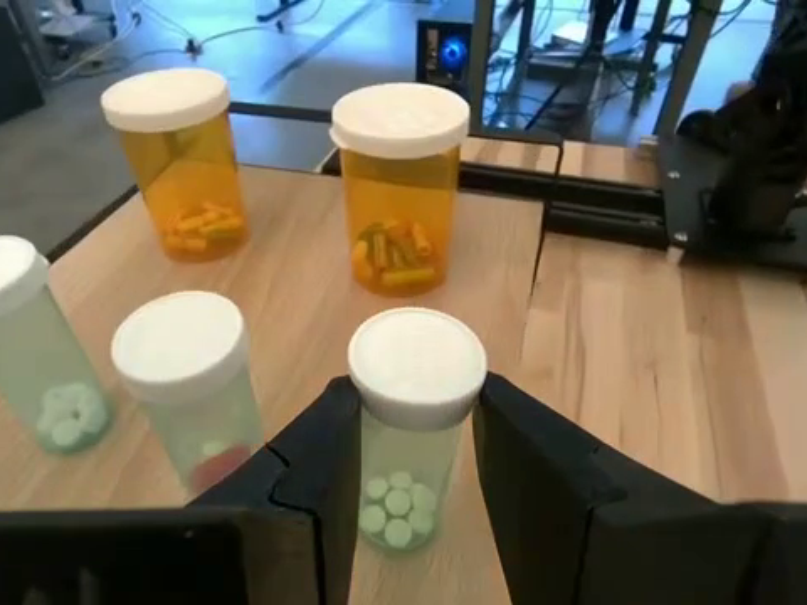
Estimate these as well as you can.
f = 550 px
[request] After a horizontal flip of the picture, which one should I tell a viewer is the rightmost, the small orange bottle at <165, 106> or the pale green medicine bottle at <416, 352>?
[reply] the small orange bottle
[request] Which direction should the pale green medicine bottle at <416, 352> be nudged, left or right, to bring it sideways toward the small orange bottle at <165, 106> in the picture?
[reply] left
